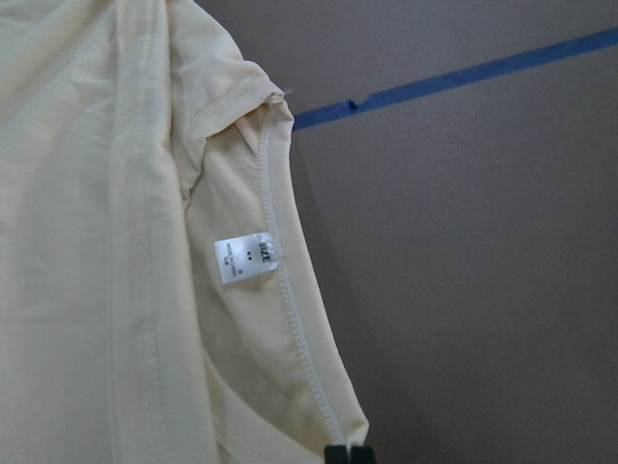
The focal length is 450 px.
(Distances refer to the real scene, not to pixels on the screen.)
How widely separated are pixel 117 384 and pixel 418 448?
125 millimetres

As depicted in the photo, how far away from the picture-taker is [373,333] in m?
0.195

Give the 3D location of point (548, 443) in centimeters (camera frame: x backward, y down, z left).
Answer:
(-16.9, 8.1, -9.0)

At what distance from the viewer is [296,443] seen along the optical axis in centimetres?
17.6

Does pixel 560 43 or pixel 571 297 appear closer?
pixel 571 297

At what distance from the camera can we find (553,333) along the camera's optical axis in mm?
183

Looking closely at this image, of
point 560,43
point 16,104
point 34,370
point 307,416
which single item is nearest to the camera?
point 307,416

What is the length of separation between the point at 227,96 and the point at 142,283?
103mm

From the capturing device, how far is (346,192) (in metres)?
0.222

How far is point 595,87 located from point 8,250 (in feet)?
1.013

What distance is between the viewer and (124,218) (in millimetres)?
215

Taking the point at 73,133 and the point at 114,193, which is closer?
the point at 114,193

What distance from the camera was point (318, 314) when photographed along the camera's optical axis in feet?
0.611

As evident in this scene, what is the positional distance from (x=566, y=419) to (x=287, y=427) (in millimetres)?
108

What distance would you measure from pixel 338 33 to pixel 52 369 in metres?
0.231

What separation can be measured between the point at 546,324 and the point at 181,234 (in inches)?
6.43

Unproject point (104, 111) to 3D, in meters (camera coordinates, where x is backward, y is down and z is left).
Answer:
(-0.254, -0.068, 0.117)

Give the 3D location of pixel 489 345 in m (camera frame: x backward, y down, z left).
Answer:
(-0.185, 0.048, -0.074)

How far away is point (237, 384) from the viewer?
0.628 ft

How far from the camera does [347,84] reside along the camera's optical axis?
0.807ft

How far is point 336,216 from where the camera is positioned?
0.716ft

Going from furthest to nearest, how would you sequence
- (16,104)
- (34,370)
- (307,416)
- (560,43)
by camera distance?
1. (16,104)
2. (560,43)
3. (34,370)
4. (307,416)

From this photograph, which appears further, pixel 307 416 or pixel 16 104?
pixel 16 104
